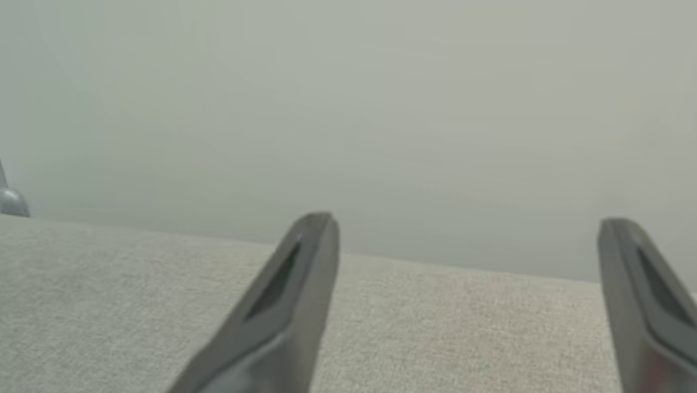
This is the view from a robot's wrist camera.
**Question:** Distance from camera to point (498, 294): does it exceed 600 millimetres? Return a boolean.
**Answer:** false

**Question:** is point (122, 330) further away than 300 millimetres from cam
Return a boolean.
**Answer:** true

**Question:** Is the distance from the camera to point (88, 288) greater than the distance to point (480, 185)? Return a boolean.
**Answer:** false

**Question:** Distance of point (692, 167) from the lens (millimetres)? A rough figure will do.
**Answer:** 595

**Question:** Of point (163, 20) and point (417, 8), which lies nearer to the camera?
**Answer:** point (417, 8)

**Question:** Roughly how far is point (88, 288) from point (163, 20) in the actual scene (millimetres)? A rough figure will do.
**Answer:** 356

